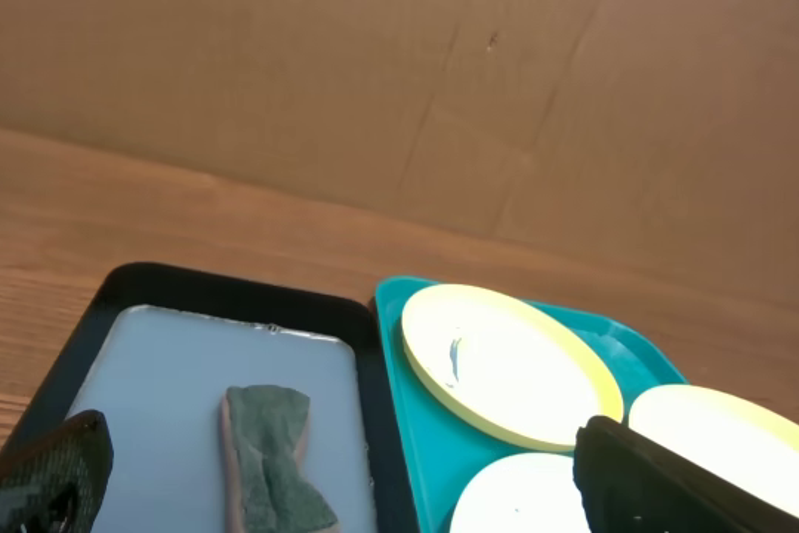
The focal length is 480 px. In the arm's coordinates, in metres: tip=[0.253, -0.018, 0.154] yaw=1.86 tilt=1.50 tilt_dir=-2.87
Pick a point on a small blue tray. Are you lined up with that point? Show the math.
Small blue tray: at (450, 450)
Where the gripper would land if lowered straight down: below the image
Gap right in the image ≈ 0.121 m
Gap up in the image ≈ 0.150 m
Image right, in the arm's axes = (cos(yaw), sin(yaw)) = (cos(1.86), sin(1.86)) = (-0.285, 0.958)
Image up, in the arm's axes = (-sin(yaw), cos(yaw)) = (-0.958, -0.285)
Move = gap right · image right + gap up · image up = 0.121 · (-0.285, 0.958) + 0.150 · (-0.958, -0.285) = (-0.178, 0.073) m
New position = tip + move = (0.253, -0.018) + (-0.178, 0.073) = (0.075, 0.055) m
Length of the move = √((-0.178)² + 0.073²) = 0.192 m
Lined up (within 0.02 m)? 0.192 ≥ 0.02, so no
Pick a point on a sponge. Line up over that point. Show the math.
Sponge: at (275, 502)
Where the gripper would land if lowered straight down: below the image
Gap right in the image ≈ 0.007 m
Gap up in the image ≈ 0.075 m
Image right, in the arm's axes = (cos(yaw), sin(yaw)) = (cos(1.86), sin(1.86)) = (-0.285, 0.958)
Image up, in the arm's axes = (-sin(yaw), cos(yaw)) = (-0.958, -0.285)
Move = gap right · image right + gap up · image up = 0.007 · (-0.285, 0.958) + 0.075 · (-0.958, -0.285) = (-0.074, -0.015) m
New position = tip + move = (0.253, -0.018) + (-0.074, -0.015) = (0.179, -0.033) m
Length of the move = √((-0.074)² + (-0.015)²) = 0.076 m
Lined up before the move (within 0.02 m)? 0.076 ≥ 0.02, so no
